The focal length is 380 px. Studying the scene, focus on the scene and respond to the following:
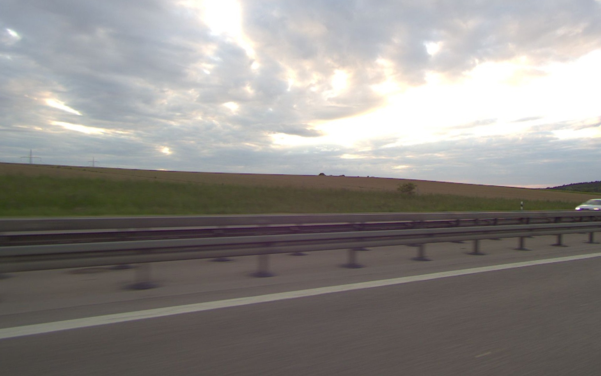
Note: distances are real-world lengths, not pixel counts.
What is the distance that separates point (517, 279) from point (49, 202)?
2307cm

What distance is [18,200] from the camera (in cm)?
2072

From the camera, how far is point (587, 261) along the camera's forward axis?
27.8 feet

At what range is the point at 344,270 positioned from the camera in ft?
24.3

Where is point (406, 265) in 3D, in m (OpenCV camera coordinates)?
(2.24, 1.57, 7.97)

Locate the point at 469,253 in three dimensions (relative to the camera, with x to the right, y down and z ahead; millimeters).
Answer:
(4390, 1630, 9697)

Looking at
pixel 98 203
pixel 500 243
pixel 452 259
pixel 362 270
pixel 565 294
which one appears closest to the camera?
pixel 565 294

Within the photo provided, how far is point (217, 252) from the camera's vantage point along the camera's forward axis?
20.4 feet

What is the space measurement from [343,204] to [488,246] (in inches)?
758

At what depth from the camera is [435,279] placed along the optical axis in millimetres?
6485

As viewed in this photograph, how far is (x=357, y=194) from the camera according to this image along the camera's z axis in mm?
37709

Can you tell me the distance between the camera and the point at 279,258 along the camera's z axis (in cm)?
903

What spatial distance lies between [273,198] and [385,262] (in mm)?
22098

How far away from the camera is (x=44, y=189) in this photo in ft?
73.7

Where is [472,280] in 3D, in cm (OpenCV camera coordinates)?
(299, 154, 647)

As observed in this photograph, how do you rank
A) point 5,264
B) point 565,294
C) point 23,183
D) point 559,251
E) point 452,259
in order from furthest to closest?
point 23,183, point 559,251, point 452,259, point 565,294, point 5,264

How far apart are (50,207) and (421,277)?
20.7m

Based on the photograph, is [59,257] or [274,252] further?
[274,252]

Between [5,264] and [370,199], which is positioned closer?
[5,264]

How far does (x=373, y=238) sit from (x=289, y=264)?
1854mm

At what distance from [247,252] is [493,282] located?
4122 millimetres

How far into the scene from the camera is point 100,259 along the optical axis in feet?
18.1

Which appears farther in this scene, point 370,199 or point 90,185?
point 370,199
